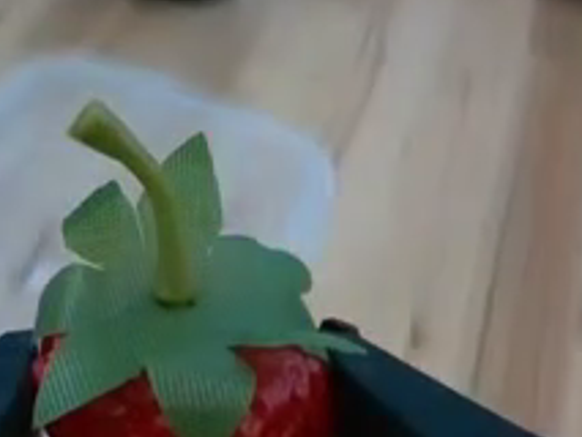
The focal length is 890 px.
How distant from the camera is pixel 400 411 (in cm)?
8.5

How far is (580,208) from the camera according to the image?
0.441 meters

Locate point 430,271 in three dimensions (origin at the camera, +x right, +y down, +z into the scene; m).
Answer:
(0.055, 0.022, 0.393)

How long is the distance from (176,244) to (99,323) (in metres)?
0.012

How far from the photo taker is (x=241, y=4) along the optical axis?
0.509 m

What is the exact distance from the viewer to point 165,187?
92 mm

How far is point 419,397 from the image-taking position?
0.291ft

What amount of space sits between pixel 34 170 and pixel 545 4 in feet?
1.093

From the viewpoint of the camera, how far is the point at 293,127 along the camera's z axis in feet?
1.455

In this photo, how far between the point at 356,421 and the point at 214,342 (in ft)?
0.052

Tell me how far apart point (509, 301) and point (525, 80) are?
0.161 m

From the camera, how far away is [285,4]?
1.695ft

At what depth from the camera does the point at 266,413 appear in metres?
0.088

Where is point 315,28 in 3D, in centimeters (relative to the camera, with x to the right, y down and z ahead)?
(1.1, -10.5, 50.6)

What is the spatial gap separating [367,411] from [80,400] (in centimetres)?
2.8

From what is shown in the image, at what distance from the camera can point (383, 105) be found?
1.539 ft

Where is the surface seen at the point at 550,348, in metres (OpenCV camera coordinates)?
(0.098, 0.051, 0.378)
